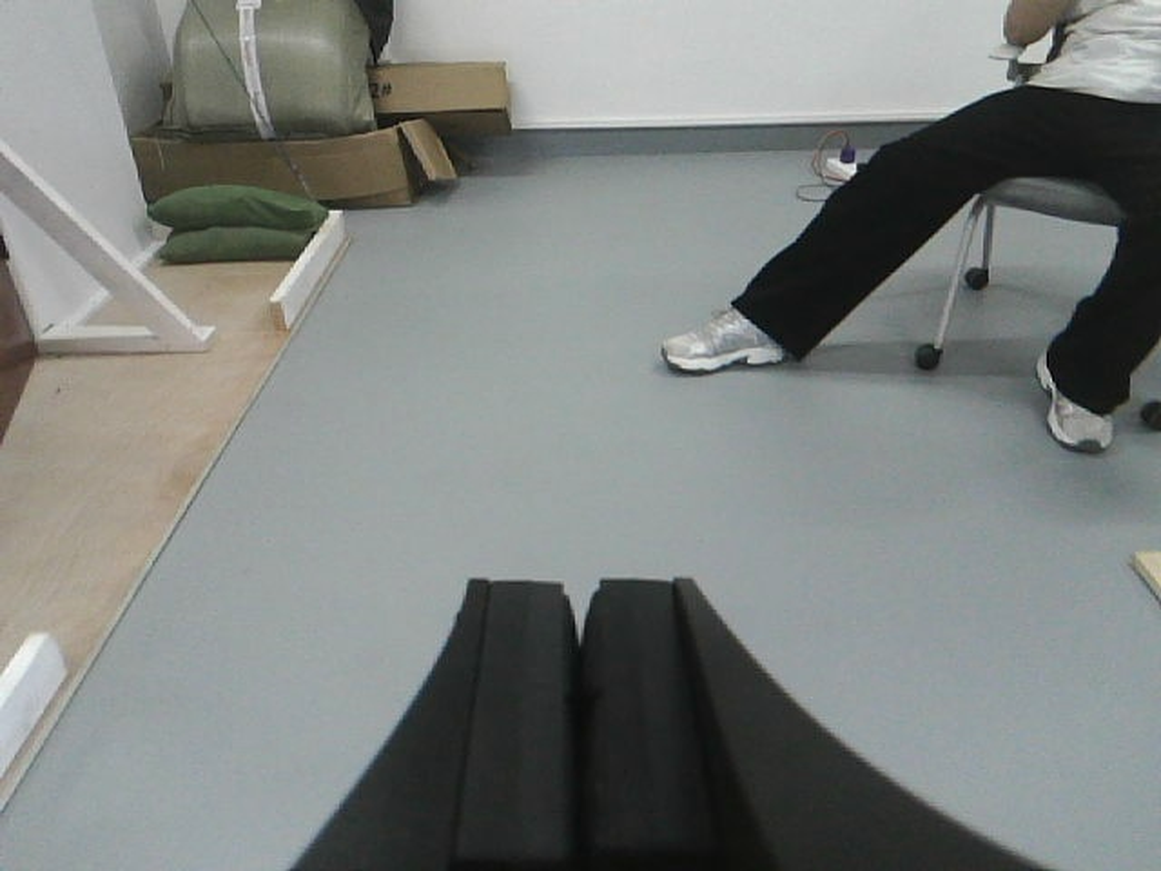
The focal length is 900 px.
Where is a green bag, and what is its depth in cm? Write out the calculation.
Location: (204, 207)
Endpoints: (149, 207), (323, 207)
Size in the image = 323 - 149 = 174 px
True size ≈ 47.2 cm
Depth = focal length * true size / size in the image = 900 * 47.2 / 174 = 244.1 cm
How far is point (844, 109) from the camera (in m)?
3.391
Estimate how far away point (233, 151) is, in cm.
289.3
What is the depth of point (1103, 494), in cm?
161.5
